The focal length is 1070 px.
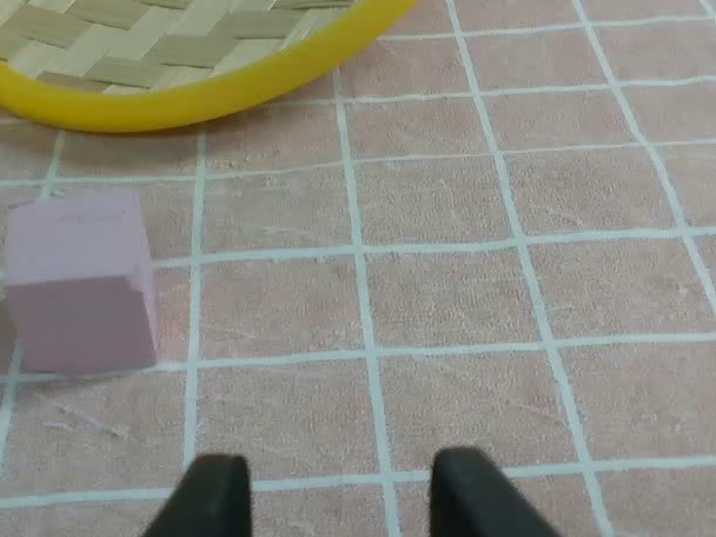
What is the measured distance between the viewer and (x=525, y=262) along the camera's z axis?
31.3 cm

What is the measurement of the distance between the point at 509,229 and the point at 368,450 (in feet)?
0.300

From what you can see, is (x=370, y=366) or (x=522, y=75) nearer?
(x=370, y=366)

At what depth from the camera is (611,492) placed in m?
0.256

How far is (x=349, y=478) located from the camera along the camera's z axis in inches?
10.21

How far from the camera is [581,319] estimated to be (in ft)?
0.971

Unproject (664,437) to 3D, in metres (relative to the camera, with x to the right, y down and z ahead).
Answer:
(0.075, 0.041, 0.268)

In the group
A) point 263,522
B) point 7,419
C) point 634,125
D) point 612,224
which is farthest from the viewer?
point 634,125

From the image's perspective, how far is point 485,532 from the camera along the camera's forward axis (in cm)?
9.5

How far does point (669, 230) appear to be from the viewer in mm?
322

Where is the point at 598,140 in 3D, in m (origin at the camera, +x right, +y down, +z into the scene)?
(0.078, -0.042, 0.353)

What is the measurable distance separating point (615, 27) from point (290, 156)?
0.139 m

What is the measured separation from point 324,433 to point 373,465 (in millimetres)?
15

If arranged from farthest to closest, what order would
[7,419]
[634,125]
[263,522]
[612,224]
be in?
1. [634,125]
2. [612,224]
3. [7,419]
4. [263,522]

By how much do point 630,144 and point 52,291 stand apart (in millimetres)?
192

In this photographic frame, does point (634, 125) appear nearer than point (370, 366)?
No

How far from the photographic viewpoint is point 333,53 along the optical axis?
342mm

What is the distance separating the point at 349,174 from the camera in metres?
0.342

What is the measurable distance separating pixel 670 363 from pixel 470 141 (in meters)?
0.106

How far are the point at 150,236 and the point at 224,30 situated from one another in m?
0.093

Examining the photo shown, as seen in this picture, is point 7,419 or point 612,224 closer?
point 7,419

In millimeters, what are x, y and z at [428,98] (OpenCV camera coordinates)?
(24, -59, 373)

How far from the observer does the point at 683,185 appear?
1.104 ft
